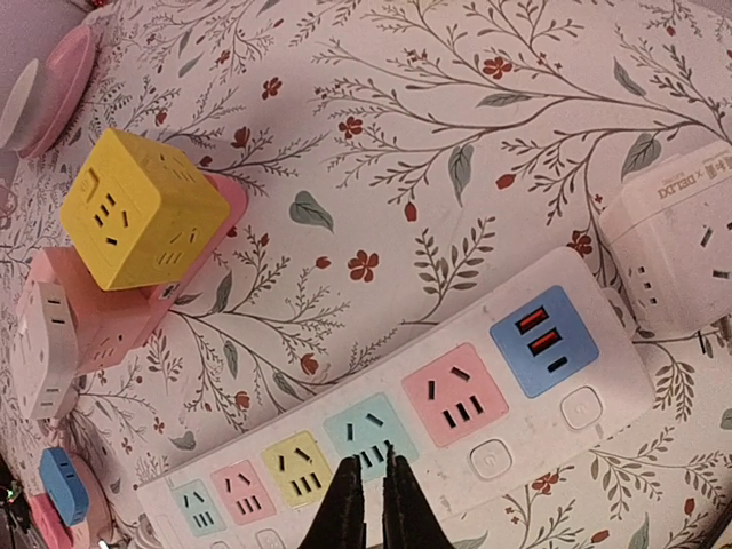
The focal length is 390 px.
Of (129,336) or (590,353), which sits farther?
(129,336)

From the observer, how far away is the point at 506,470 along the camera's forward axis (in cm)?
13.7

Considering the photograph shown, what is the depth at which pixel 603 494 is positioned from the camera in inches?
5.66

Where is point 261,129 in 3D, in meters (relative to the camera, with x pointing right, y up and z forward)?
(-0.069, 0.093, 0.237)

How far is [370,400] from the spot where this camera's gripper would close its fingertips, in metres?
0.067

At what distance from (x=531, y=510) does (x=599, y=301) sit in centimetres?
10.8

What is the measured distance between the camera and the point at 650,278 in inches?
4.47

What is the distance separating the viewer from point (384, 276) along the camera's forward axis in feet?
0.644

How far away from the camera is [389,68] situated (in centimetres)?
21.0

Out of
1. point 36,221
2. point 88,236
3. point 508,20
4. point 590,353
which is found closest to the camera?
point 590,353

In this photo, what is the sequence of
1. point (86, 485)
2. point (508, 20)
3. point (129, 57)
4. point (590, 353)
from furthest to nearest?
point (129, 57), point (86, 485), point (508, 20), point (590, 353)

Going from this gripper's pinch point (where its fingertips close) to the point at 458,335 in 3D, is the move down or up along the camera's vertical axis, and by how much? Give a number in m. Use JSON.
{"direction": "up", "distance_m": 0.027}

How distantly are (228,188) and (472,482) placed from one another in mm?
199

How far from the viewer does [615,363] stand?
5.01 inches

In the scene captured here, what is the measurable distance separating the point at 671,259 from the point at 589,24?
0.516 feet

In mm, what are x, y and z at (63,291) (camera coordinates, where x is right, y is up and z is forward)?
(-157, -10, 158)

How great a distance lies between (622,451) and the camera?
144mm

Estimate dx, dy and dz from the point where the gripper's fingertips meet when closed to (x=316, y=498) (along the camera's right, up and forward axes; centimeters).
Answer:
(-2.6, -5.5, 7.0)

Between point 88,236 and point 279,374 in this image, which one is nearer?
point 88,236

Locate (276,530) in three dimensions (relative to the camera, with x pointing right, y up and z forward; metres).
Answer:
(-0.048, -0.134, 0.168)

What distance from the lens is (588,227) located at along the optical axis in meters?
0.164

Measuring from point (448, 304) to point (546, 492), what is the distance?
106 millimetres

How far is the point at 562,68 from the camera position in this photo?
0.571 feet

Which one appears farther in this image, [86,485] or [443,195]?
[86,485]

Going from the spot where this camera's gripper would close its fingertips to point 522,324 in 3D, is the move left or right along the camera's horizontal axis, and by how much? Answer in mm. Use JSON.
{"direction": "right", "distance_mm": 58}

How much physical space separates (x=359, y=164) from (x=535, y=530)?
0.215 metres

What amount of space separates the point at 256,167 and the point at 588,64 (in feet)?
0.679
